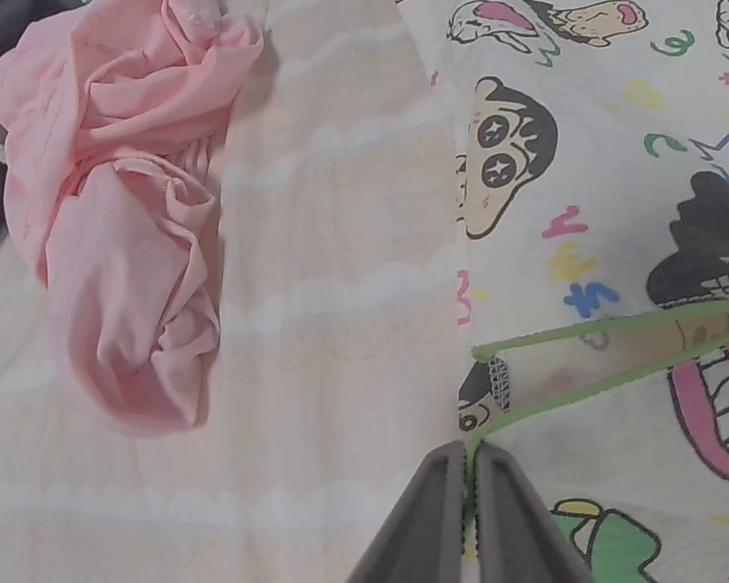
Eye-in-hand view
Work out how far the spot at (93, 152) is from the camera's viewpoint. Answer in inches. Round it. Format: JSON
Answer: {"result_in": 8}
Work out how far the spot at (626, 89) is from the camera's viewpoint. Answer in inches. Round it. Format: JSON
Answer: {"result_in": 5}
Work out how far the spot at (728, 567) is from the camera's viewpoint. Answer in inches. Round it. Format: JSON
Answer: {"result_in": 3}
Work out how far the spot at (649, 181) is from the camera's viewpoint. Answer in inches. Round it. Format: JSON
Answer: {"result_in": 4}
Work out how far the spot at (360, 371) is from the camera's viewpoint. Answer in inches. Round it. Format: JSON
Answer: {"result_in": 6}
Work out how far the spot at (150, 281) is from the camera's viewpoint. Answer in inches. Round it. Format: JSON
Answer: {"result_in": 7}
